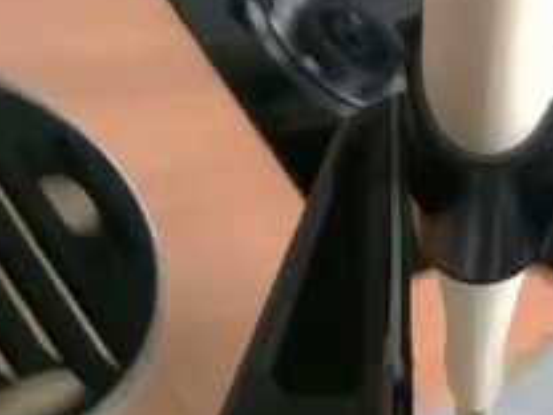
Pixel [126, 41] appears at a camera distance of 68.9 centimeters.
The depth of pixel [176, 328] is 53.8 centimeters.
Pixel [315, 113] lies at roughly 76.3 centimeters from the camera.
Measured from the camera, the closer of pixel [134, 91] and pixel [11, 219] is pixel [11, 219].
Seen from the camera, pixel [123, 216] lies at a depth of 29.8 centimeters.
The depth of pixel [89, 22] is 68.2 centimeters.
